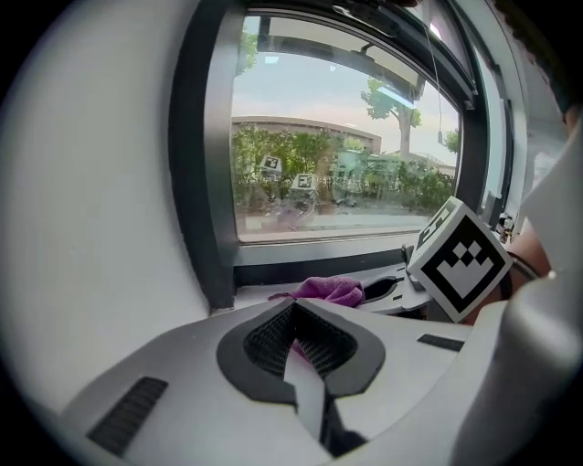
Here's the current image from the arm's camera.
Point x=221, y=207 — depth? 17.9 centimetres
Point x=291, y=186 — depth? 29.0 centimetres
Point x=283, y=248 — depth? 29.2 centimetres
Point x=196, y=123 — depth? 10.0 centimetres
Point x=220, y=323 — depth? 6.5 centimetres
